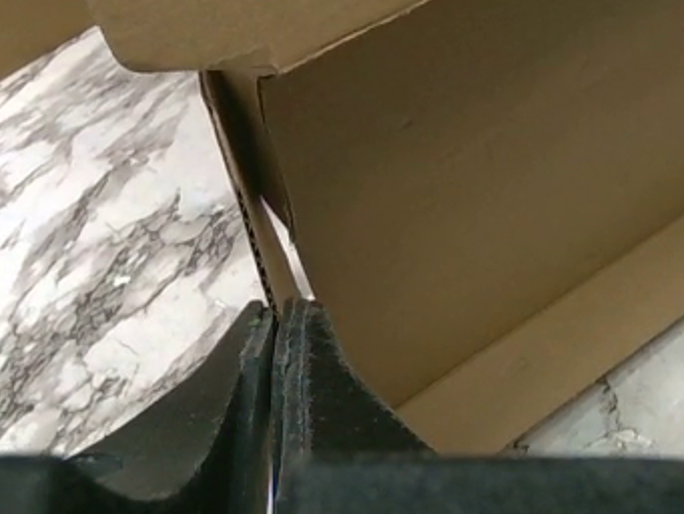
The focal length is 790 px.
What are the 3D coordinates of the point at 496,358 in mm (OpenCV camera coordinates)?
(49, 32, 255)

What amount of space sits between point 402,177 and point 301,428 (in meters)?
0.131

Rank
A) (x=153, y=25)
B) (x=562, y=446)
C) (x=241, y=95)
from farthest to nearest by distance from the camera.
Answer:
(x=562, y=446), (x=241, y=95), (x=153, y=25)

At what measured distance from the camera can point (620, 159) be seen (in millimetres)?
249

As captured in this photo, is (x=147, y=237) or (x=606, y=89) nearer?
(x=606, y=89)

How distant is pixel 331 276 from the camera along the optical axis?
8.28 inches

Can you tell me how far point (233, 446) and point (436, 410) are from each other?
17.2 centimetres

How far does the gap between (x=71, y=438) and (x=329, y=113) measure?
186 millimetres

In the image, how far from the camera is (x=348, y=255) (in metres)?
0.211

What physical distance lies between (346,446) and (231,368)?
30 mm

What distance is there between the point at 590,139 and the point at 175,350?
7.08 inches

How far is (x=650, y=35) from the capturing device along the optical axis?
0.765 ft

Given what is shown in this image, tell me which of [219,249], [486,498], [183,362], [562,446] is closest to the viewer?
[486,498]

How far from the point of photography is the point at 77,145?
443mm

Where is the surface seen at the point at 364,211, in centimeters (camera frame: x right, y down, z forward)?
(0.6, -1.2, 20.8)

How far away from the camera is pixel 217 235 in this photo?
35.7 cm

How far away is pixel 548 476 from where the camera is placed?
3.4 centimetres

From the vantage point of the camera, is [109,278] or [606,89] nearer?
[606,89]

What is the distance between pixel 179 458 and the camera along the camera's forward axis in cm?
7.6

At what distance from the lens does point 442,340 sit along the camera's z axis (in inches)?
9.62

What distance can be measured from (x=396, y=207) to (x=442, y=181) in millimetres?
16

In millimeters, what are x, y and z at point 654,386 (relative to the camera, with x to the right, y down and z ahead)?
(98, 41, 252)
